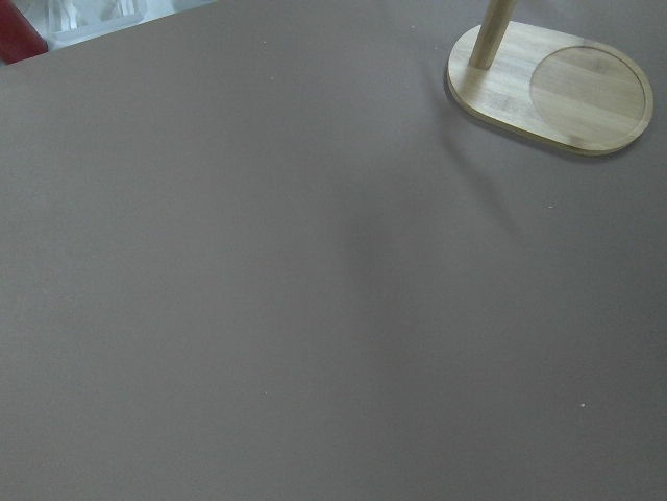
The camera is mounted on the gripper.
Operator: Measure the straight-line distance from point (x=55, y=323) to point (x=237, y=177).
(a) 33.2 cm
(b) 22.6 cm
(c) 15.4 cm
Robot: b
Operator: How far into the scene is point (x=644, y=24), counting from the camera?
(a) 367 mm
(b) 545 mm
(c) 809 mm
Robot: b
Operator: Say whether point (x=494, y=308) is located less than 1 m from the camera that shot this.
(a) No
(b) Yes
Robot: b
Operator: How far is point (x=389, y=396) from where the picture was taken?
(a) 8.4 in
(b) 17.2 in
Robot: b
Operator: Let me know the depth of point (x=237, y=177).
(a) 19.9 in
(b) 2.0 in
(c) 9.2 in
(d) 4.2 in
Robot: a
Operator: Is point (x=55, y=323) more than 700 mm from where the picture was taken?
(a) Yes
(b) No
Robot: b
